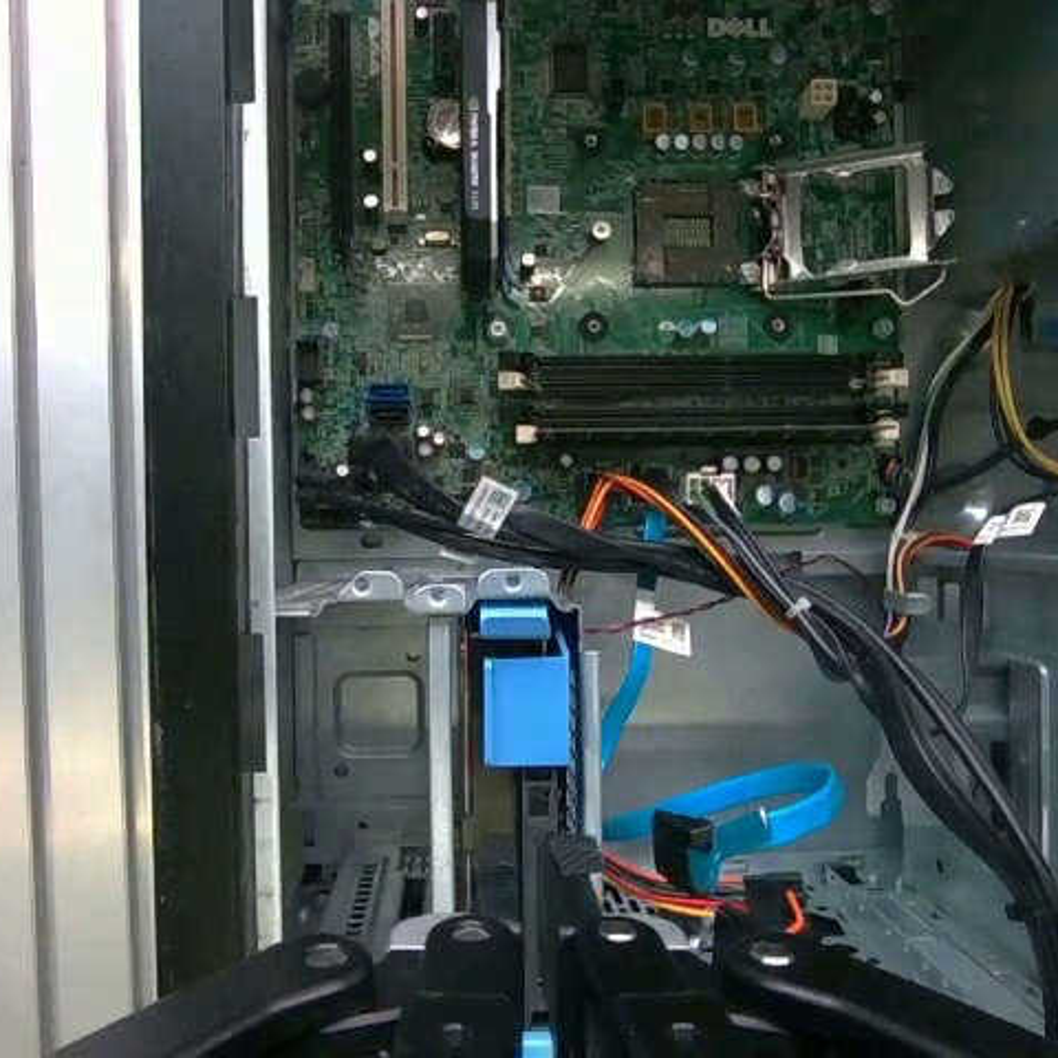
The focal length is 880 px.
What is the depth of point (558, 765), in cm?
21.5
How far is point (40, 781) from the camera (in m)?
0.367
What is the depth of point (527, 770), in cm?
21.6
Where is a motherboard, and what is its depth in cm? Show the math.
Pixel: (538, 292)
Endpoints: (296, 265), (860, 265)
Size in pixels = 860 − 296 = 564 px
Actual size ≈ 21.9 cm
Distance from the camera = focal length × actual size ÷ size in pixels = 880 × 21.9 ÷ 564 = 34.2 cm
